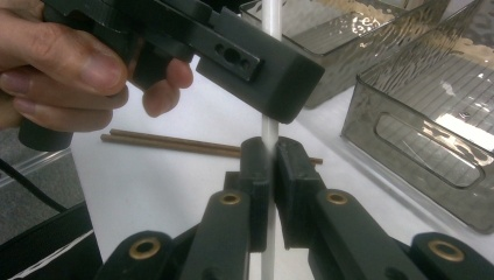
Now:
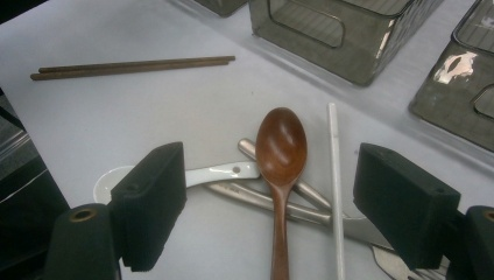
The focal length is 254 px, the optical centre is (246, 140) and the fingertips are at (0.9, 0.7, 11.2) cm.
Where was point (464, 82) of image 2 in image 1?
out of view
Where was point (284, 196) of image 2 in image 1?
out of view
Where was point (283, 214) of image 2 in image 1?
out of view
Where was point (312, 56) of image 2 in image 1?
[418, 182]
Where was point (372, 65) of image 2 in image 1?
out of view
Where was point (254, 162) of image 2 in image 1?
out of view
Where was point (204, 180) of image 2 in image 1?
out of view
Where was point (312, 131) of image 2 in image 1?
out of view
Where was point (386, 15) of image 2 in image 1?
out of view
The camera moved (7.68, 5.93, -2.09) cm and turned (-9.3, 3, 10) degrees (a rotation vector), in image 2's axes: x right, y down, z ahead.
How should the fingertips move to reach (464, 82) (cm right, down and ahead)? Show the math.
Same point in image 1: out of view, so can't triangulate
Depth: about 17.1 cm
Right of the camera = (x - centre x) * depth / focal length = (464 - 246) * 17.1 / 254 = 14.7 cm
Down from the camera = (y - centre y) * depth / focal length = (82 - 140) * 17.1 / 254 = -3.9 cm
Offset = (right, down, depth) - fingertips = (14.7, -3.9, 17.1) - (0.9, 0.7, 11.2) = (13.8, -4.6, 5.9) cm
Would closing now pinch that exact spot? no
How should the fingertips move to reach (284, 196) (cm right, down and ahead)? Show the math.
Same point in image 1: out of view, so can't triangulate
Depth: about 18.7 cm
Right of the camera = (x - centre x) * depth / focal length = (284 - 246) * 18.7 / 254 = 2.8 cm
Down from the camera = (y - centre y) * depth / focal length = (196 - 140) * 18.7 / 254 = 4.1 cm
Offset = (right, down, depth) - fingertips = (2.8, 4.1, 18.7) - (0.9, 0.7, 11.2) = (1.9, 3.4, 7.5) cm
Would closing now pinch that exact spot? no
